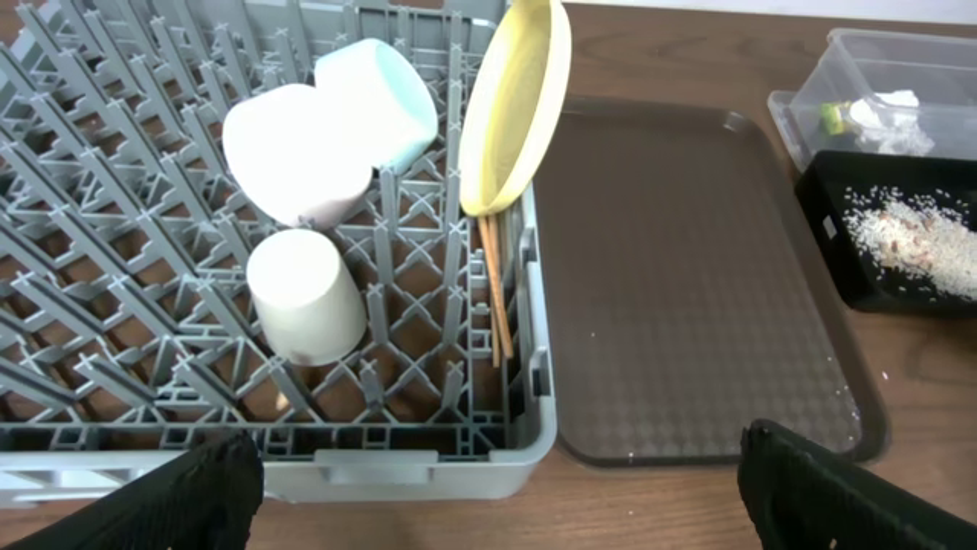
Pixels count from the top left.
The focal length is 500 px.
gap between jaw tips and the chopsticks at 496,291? 32 cm
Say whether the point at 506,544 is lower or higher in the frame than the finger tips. lower
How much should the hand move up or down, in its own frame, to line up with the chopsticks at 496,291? 12 cm down
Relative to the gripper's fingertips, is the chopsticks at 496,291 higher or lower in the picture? higher
